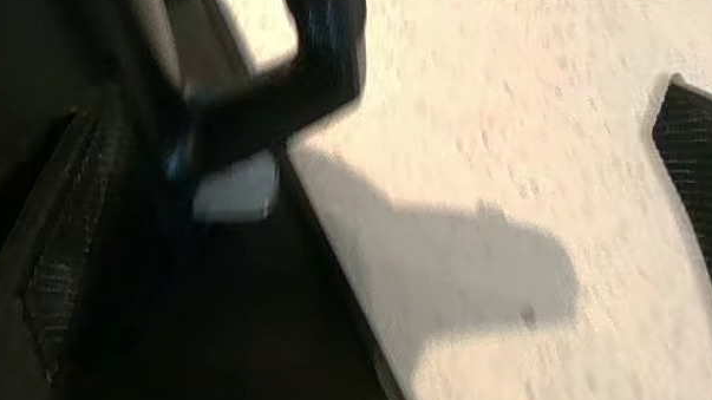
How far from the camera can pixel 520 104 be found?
12.53 inches

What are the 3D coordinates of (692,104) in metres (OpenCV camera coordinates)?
(0.050, -0.014, 0.113)

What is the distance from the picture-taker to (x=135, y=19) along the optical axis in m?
0.18

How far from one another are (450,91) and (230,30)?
10.7 cm

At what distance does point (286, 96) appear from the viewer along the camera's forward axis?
0.21m

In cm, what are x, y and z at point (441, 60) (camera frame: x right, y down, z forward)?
(3.7, -6.2, 33.4)

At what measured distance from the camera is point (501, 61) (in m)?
0.33

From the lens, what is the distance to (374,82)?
325mm

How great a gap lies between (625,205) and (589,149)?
0.03 m

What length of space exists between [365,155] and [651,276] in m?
0.11

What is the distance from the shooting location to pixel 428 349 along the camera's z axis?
0.25 meters

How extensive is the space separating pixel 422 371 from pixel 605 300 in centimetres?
6.9

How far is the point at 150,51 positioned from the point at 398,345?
124 millimetres

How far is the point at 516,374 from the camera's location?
0.814ft

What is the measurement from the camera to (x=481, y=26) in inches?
13.68

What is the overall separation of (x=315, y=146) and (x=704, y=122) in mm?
204

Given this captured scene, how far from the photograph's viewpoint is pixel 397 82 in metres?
0.33

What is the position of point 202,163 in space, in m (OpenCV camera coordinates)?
(-0.045, -0.011, 0.222)
